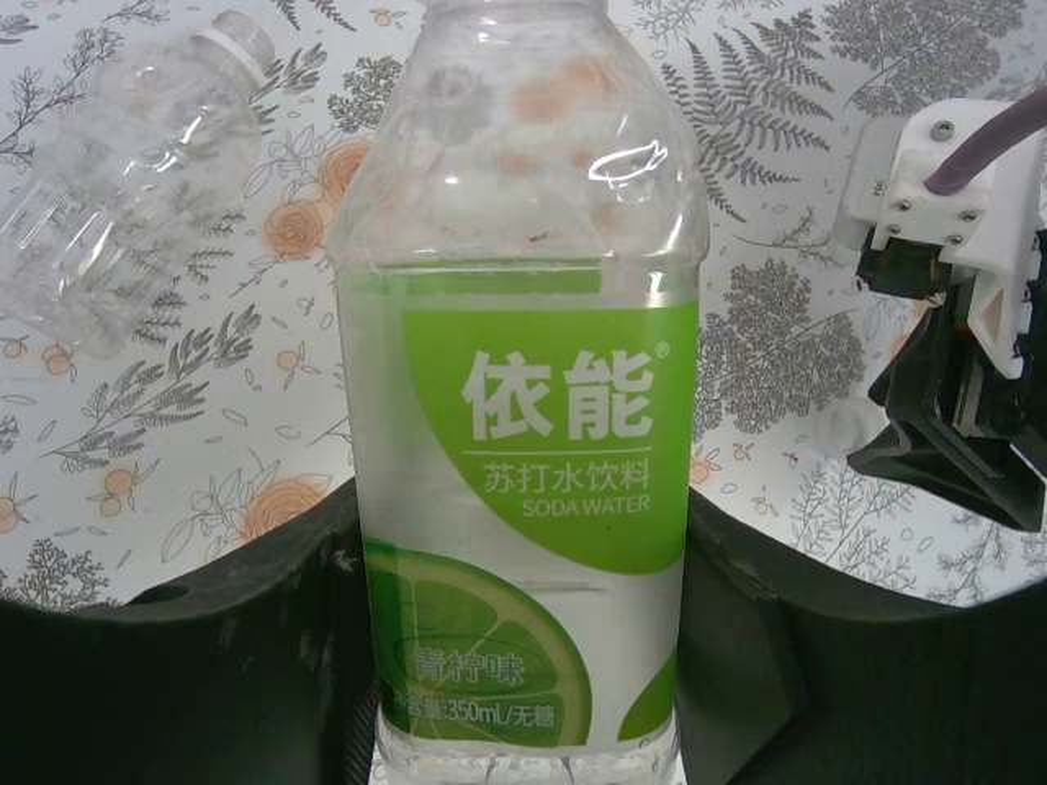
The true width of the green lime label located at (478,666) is 3.3 cm.
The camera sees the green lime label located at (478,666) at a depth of 9.8 cm.
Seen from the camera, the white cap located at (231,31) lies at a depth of 27.5 cm.
